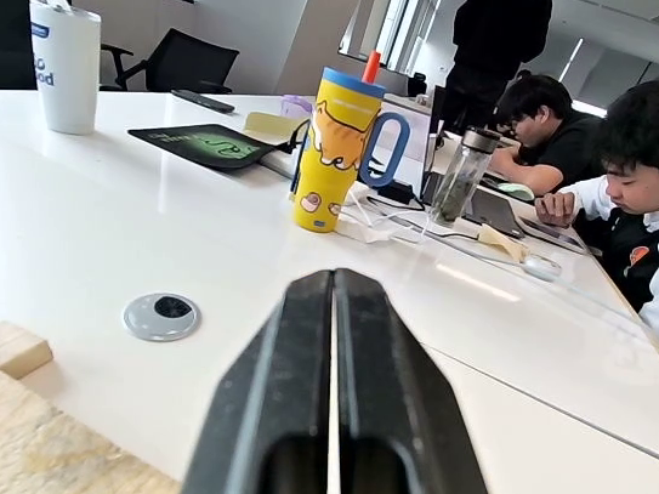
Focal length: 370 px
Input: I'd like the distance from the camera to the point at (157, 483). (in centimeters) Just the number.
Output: 17
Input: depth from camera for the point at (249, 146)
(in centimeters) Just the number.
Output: 82
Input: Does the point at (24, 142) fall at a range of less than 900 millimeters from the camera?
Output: Yes
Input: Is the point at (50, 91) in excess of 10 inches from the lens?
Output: Yes
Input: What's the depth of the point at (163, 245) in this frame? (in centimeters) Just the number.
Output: 39
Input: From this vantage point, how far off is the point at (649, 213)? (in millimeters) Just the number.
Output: 769
